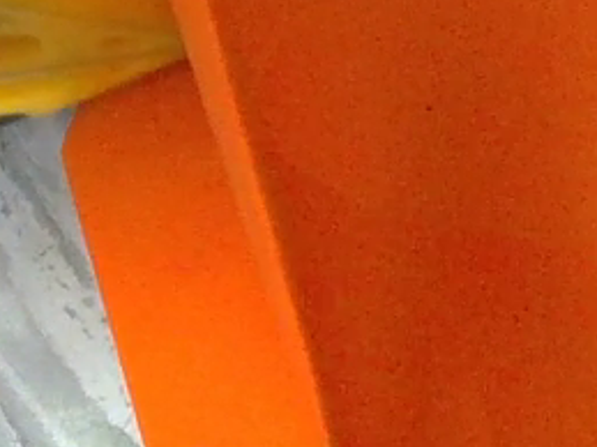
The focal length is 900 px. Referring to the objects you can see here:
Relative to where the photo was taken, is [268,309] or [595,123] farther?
[268,309]

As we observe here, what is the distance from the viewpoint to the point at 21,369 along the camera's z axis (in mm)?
146

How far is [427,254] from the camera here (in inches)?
3.90

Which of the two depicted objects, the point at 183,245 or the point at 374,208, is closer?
the point at 374,208

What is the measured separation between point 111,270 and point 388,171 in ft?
0.17

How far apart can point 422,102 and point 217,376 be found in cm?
4.5

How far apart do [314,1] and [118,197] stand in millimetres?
45

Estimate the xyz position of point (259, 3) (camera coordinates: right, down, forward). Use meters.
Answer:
(-0.005, -0.027, 0.110)

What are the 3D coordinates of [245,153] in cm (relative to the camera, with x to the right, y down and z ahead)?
(-0.6, -0.9, 10.9)

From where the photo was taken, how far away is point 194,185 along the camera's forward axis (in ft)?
0.41

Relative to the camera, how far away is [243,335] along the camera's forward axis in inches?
4.62

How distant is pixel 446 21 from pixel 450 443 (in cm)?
4.6

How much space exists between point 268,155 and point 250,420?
0.111 ft

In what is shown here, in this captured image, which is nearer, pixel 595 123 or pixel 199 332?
pixel 595 123

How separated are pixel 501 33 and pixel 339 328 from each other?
0.123ft

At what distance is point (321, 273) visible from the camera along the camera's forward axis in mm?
103

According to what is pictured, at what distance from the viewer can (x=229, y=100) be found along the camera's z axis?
0.11 m

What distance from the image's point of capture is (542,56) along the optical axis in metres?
0.10

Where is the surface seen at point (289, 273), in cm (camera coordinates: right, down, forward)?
(-0.1, 0.6, 10.5)

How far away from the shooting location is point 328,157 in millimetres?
105

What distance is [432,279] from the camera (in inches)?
3.87
